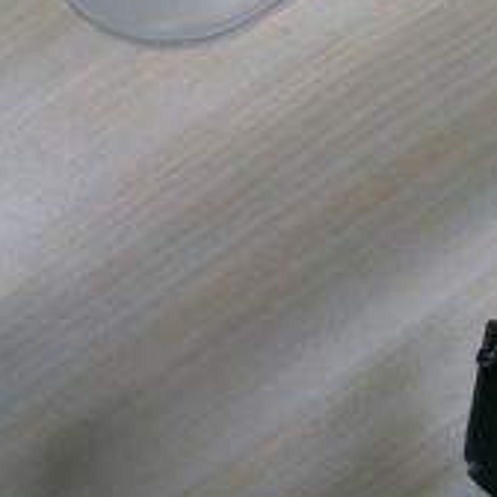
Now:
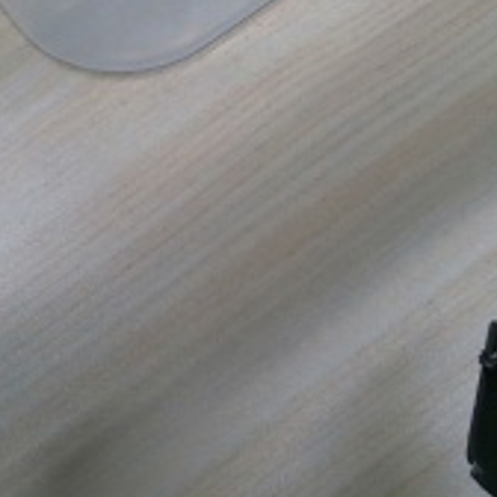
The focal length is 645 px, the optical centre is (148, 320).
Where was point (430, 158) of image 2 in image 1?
[483, 138]
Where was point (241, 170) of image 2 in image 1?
[289, 144]
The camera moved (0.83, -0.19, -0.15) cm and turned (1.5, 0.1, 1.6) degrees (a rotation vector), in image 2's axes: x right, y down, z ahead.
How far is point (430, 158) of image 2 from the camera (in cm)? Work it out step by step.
Match in image 1: (483, 138)
Lens distortion: small
Corrected for the turn = (483, 138) rotated by (-1.5, -0.1, -1.6) degrees = (474, 147)
Disparity in x = 474 − 430 = 44 px
Pixels from centre = 474 − 148 = 326 px
Depth = (focal length × move right − pixels from centre × move ahead) / disparity = (645 × 0.83 − 326 × (-0.15)) / 44 = (535.35 − (-48.9)) / 44 = 584.25 / 44 = 13.3 cm
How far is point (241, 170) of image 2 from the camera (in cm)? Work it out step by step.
Match in image 1: (289, 144)
Lens distortion: small
Corrected for the turn = (289, 144) rotated by (-1.5, -0.1, -1.6) degrees = (282, 158)
Disparity in x = 282 − 241 = 41 px
Pixels from centre = 282 − 148 = 134 px
Depth = (focal length × move right − pixels from centre × move ahead) / disparity = (645 × 0.83 − 134 × (-0.15)) / 41 = (535.35 − (-20.1)) / 41 = 555.45 / 41 = 13.5 cm
